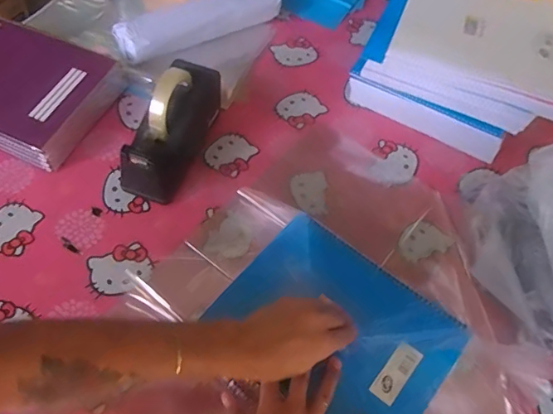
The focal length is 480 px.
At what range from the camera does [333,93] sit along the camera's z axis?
2.845ft

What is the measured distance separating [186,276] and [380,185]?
33.2cm

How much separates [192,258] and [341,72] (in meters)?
0.47

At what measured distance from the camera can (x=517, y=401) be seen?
0.58 meters

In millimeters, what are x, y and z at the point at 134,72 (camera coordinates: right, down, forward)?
(-248, -232, 821)

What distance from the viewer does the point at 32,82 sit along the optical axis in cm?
70.8

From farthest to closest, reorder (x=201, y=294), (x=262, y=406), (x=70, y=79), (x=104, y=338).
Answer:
(x=70, y=79) → (x=201, y=294) → (x=262, y=406) → (x=104, y=338)

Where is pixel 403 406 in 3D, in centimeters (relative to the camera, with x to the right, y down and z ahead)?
(13.3, 21.2, 50.6)

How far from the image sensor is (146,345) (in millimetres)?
405

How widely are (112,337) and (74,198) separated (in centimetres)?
33.9

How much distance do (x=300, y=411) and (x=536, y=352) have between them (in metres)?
0.34

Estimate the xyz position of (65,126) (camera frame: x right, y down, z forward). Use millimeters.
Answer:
(-314, -119, 690)

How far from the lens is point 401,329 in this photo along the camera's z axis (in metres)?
0.55

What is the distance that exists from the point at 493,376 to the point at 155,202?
0.50 metres

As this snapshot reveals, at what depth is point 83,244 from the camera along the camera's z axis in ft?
2.10

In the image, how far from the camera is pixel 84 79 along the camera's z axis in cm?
72.4

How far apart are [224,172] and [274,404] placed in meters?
0.37

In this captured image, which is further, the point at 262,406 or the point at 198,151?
the point at 198,151

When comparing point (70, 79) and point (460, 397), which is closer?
point (460, 397)

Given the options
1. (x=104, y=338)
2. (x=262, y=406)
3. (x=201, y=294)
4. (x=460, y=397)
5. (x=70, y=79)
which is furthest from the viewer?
(x=70, y=79)

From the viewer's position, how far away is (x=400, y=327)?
552 mm

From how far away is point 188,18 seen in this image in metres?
0.84

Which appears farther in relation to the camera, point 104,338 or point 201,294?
point 201,294
